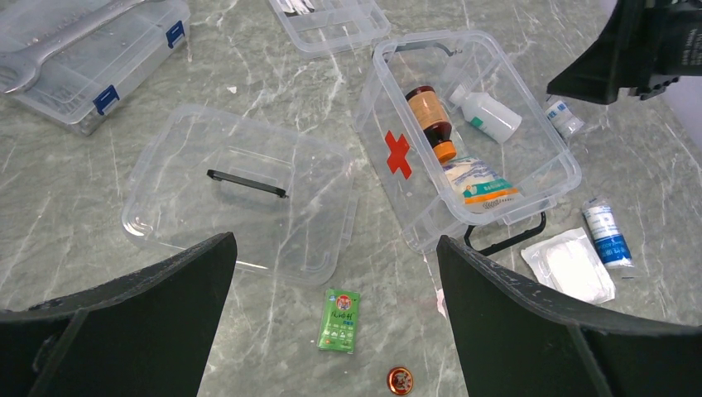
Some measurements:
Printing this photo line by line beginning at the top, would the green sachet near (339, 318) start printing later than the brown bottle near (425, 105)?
yes
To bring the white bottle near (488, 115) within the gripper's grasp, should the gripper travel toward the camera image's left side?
no
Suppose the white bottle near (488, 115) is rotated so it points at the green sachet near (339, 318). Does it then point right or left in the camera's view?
left
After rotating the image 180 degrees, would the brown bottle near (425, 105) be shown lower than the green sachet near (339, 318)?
yes
